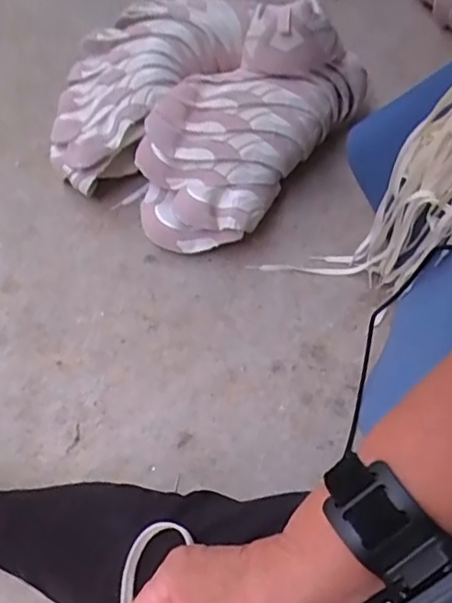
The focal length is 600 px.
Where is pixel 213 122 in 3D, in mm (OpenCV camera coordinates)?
(-16, -235, 801)

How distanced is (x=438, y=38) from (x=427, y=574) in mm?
1032

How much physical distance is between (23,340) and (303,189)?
45.0cm

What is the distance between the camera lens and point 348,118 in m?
0.911

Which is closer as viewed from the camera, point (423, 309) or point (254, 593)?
point (254, 593)

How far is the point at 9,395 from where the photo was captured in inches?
30.21

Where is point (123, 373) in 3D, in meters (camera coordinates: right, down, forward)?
(-0.132, 0.093, 0.771)

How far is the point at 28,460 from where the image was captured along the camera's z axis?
718 mm

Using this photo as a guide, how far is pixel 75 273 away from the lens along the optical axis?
2.794 ft

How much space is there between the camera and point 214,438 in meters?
0.718

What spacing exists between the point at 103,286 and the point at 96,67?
12.33 inches

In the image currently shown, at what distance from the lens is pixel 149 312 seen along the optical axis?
0.814 meters

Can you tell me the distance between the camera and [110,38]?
884 mm

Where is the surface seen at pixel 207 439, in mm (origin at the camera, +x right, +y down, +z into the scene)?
(-23, 168, 717)

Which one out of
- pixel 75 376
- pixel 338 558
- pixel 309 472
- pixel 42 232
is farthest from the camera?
pixel 42 232

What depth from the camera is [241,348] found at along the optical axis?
0.776 m

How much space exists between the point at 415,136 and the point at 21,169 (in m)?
0.602

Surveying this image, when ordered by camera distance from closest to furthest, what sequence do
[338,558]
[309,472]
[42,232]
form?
[338,558]
[309,472]
[42,232]

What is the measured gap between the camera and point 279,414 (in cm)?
72.8

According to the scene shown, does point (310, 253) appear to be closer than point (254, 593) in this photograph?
No

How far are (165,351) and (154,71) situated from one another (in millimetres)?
391

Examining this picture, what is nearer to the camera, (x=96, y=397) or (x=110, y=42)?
(x=96, y=397)

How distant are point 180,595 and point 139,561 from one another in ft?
0.235
